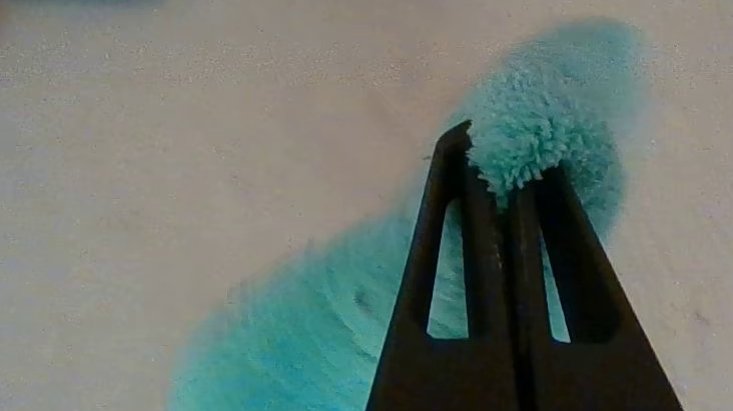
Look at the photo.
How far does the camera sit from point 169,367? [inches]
Around 15.5 in.
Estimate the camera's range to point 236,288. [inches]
Around 16.3 in.
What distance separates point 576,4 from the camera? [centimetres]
Around 52.8 cm.
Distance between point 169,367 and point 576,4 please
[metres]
Around 0.414 m.
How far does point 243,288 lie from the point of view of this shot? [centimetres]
Around 41.2 cm.
